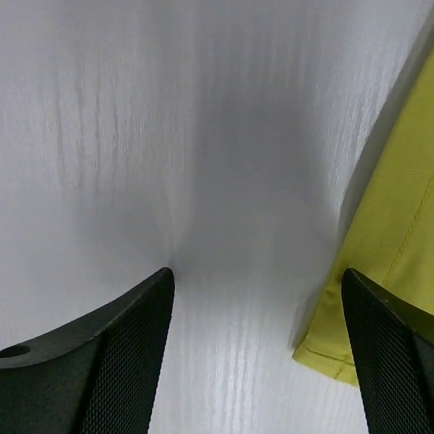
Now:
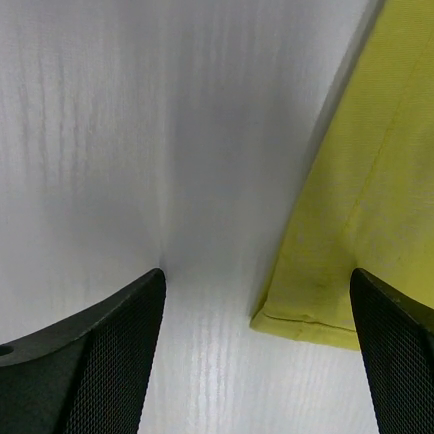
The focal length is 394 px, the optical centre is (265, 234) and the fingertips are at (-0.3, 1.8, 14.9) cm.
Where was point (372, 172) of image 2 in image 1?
[414, 220]
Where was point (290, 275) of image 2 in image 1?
[333, 312]
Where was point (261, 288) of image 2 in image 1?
[305, 321]
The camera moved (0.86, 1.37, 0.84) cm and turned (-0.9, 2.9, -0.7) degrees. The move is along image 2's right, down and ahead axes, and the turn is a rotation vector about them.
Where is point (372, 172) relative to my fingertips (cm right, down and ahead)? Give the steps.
In image 1: (414, 220)
Lens distortion: small
Without the rotation = (414, 220) rotated by (0.9, -2.9, 0.7) degrees = (392, 216)
Shift in y = 216 − 172 = 44 px
Pixels from centre = 216 − 234 = -18 px
Depth = (focal length × move down − pixels from centre × move ahead) ÷ shift = (394 × 1.37 − (-18) × 0.84) ÷ 44 = (539.78 − (-15.12)) ÷ 44 = 554.9 ÷ 44 = 12.6 cm
Right of the camera = (x − centre x) × depth ÷ focal length = (372 − 265) × 12.6 ÷ 394 = 3.4 cm
Down from the camera = (y − centre y) × depth ÷ focal length = (172 − 234) × 12.6 ÷ 394 = -2.0 cm
From the fingertips = (right, down, depth) − fingertips = (3.4, -2.0, 12.6) − (-0.3, 1.8, 14.9) = (3.7, -3.8, -2.3) cm
Between the fingers? no
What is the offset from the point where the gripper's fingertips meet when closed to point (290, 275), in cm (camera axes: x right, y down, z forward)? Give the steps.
In image 1: (333, 312)
Lens distortion: small
Without the rotation = (333, 312) rotated by (0.9, -2.9, 0.7) degrees = (312, 306)
Shift in y = 306 − 275 = 31 px
Pixels from centre = 306 − 234 = 72 px
Depth = (focal length × move down − pixels from centre × move ahead) ÷ shift = (394 × 1.37 − 72 × 0.84) ÷ 31 = (539.78 − 60.48) ÷ 31 = 479.3 ÷ 31 = 15.5 cm
Right of the camera = (x − centre x) × depth ÷ focal length = (290 − 265) × 15.5 ÷ 394 = 1.0 cm
Down from the camera = (y − centre y) × depth ÷ focal length = (275 − 234) × 15.5 ÷ 394 = 1.6 cm
From the fingertips = (right, down, depth) − fingertips = (1.0, 1.6, 15.5) − (-0.3, 1.8, 14.9) = (1.3, -0.2, 0.6) cm
Between the fingers? maybe
